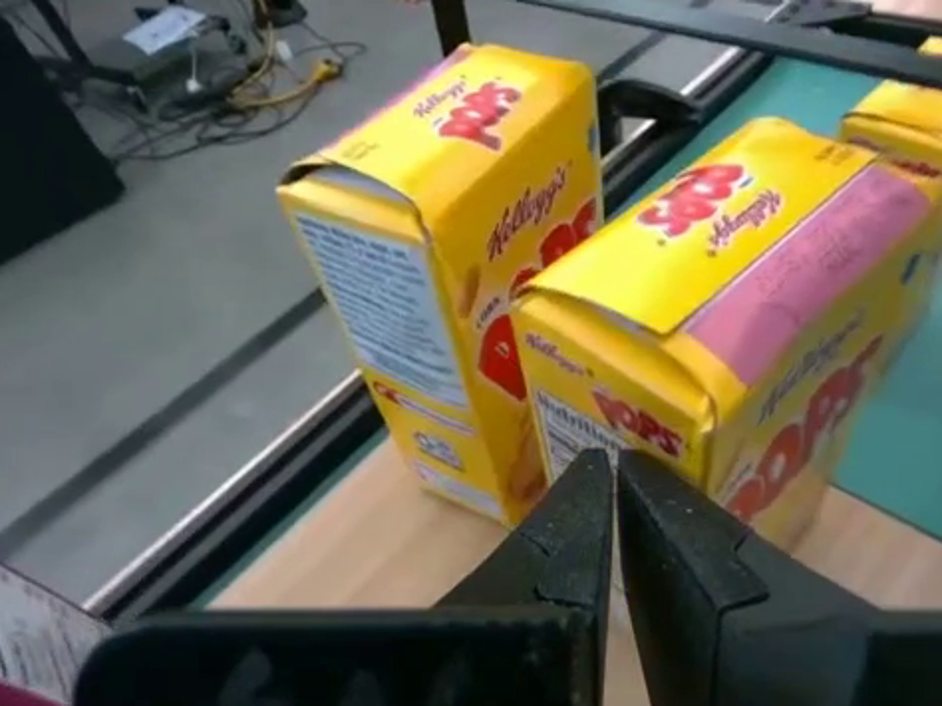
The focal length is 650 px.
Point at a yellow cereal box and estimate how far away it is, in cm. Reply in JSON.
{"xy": [444, 199], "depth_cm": 12.7}
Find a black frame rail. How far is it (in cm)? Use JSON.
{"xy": [201, 547], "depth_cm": 25.3}
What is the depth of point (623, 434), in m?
0.111
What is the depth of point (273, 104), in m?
2.437
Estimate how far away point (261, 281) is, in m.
1.741
